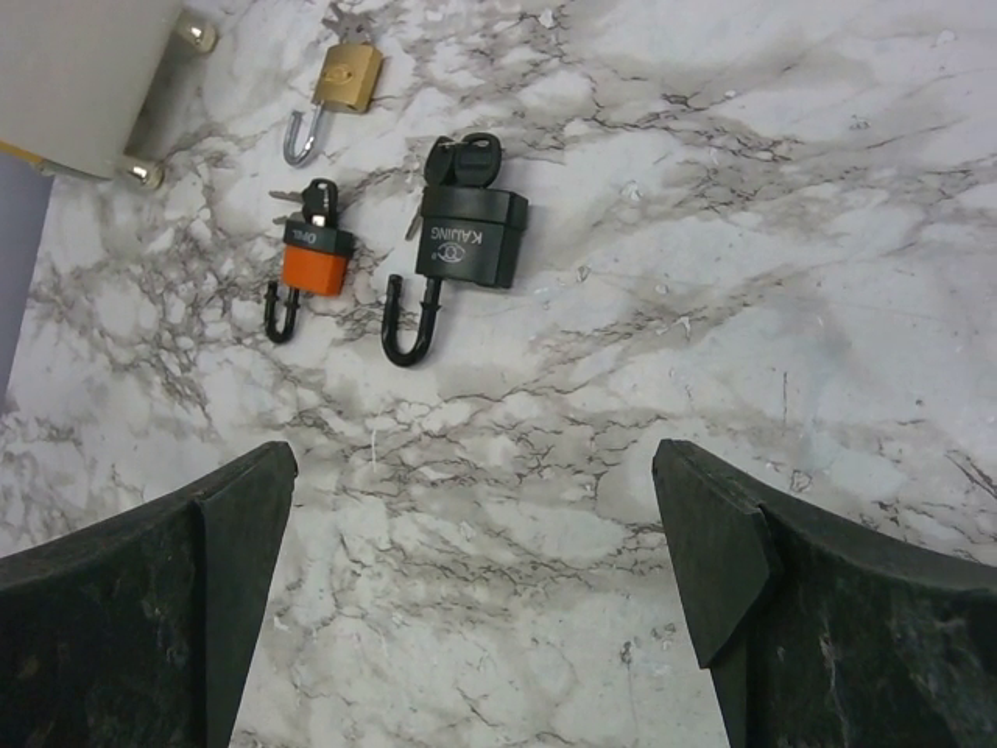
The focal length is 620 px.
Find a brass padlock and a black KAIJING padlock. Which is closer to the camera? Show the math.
Brass padlock: pixel (351, 69), depth ≈ 39.3 cm
Black KAIJING padlock: pixel (472, 222), depth ≈ 31.0 cm
Depths: 31.0 < 39.3
Closer to the camera: black KAIJING padlock
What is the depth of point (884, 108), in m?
0.24
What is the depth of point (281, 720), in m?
0.37
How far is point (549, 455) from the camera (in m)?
0.30
